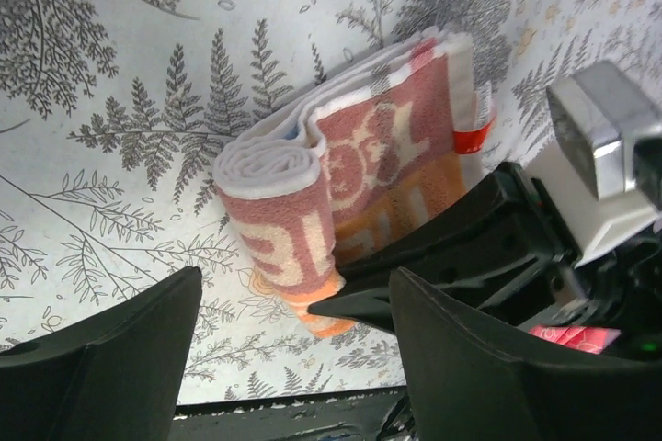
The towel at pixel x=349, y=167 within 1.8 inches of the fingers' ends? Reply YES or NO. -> NO.
